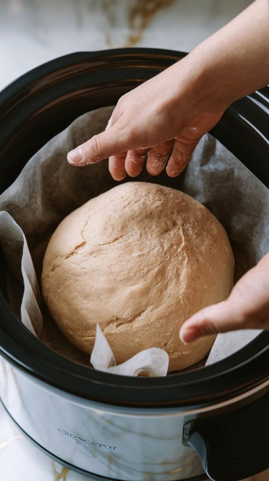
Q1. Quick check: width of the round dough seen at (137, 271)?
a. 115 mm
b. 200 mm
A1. b

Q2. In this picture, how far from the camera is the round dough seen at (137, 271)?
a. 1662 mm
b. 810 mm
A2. b

